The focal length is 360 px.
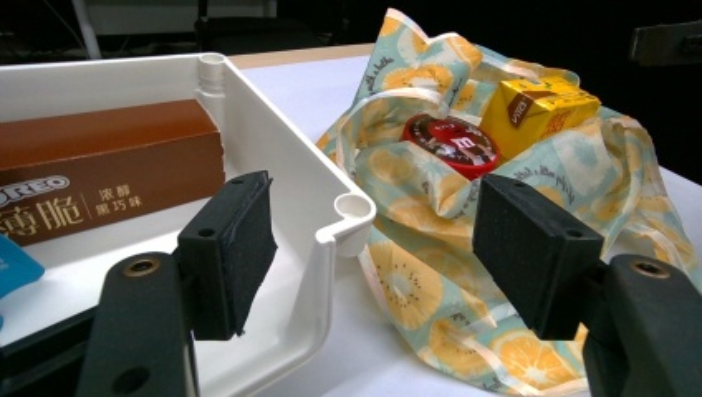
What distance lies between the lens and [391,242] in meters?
0.191

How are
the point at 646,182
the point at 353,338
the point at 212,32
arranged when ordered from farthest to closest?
the point at 212,32, the point at 646,182, the point at 353,338

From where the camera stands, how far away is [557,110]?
21.6 cm

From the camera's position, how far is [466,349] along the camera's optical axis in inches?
7.24

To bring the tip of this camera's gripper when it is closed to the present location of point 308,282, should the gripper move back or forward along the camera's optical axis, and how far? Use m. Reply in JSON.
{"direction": "forward", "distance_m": 0.042}

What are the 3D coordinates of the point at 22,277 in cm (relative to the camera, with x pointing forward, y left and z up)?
(18.2, 16.7, -4.1)

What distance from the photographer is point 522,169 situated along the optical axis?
193 millimetres

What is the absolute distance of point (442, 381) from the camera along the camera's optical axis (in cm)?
18.6

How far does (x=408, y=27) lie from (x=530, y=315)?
196 mm

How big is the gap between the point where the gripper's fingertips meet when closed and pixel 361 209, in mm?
48

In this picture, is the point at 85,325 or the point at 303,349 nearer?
the point at 85,325

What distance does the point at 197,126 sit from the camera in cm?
23.0

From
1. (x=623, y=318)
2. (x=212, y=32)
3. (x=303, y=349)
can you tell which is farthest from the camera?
(x=212, y=32)

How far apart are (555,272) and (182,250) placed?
77 millimetres

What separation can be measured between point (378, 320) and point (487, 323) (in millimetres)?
59

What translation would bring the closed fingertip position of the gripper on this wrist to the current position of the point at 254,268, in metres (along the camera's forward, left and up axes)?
(-0.024, 0.034, -0.011)

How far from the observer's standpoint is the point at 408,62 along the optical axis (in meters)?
0.217

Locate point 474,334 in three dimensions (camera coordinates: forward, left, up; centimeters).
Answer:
(18.6, -6.5, -7.1)

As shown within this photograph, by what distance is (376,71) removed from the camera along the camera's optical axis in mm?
209

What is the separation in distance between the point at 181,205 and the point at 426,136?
171 mm

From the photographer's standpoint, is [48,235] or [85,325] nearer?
[85,325]

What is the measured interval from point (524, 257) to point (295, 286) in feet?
0.498

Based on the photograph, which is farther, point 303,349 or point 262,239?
point 303,349

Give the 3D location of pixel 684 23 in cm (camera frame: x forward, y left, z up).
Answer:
(22.1, -20.7, 10.8)

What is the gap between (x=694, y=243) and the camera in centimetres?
31.6

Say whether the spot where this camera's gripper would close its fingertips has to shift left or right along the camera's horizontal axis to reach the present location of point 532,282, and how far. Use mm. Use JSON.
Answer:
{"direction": "right", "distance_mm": 31}

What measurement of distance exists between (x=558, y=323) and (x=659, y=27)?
25.5 centimetres
